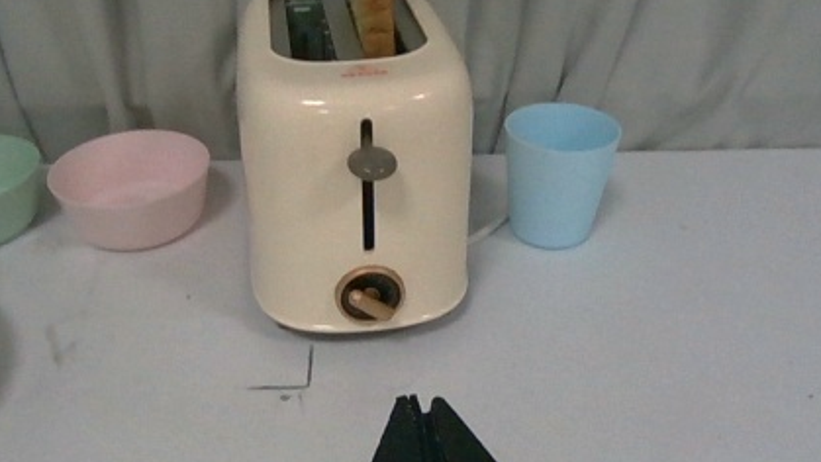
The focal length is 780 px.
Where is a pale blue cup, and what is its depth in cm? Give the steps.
Pixel: (545, 194)
Edge pixels: (562, 102), (562, 247)
Size in the image = 247 - 102 = 145 px
Real size: about 10.4 cm
Depth = focal length * real size / size in the image = 780 * 10.4 / 145 = 55.9 cm
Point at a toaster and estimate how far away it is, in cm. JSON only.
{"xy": [357, 145], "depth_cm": 39.6}
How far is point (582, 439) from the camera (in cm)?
40.6
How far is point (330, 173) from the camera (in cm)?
40.3
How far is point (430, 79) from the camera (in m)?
0.403
